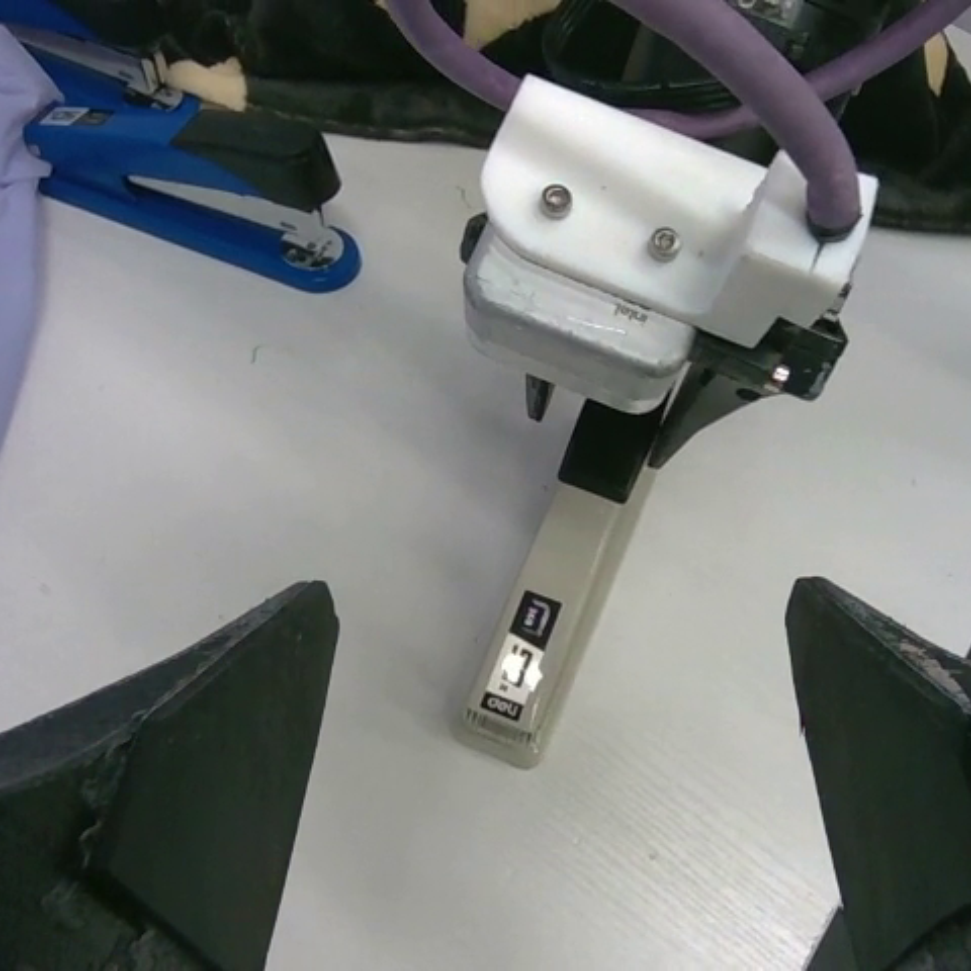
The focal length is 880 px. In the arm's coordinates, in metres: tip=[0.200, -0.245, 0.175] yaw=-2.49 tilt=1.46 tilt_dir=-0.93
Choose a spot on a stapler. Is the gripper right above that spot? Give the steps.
Stapler: at (215, 177)
Going straight down, the gripper lands at: (508, 817)
Error right in the picture ≈ -0.133 m
Error up in the picture ≈ 0.240 m
Picture right, in the arm's axes = (cos(yaw), sin(yaw)) = (cos(-2.49), sin(-2.49)) = (-0.795, -0.606)
Picture up, in the arm's axes = (-sin(yaw), cos(yaw)) = (0.606, -0.795)
Move = error right * picture right + error up * picture up = -0.133 * (-0.795, -0.606) + 0.240 * (0.606, -0.795) = (0.251, -0.110) m
New position = tip + move = (0.200, -0.245) + (0.251, -0.110) = (0.451, -0.355) m
Length of the move = sqrt(0.251^2 + (-0.110)^2) = 0.274 m
Lined up (within 0.02 m)? 0.274 >= 0.02, so no
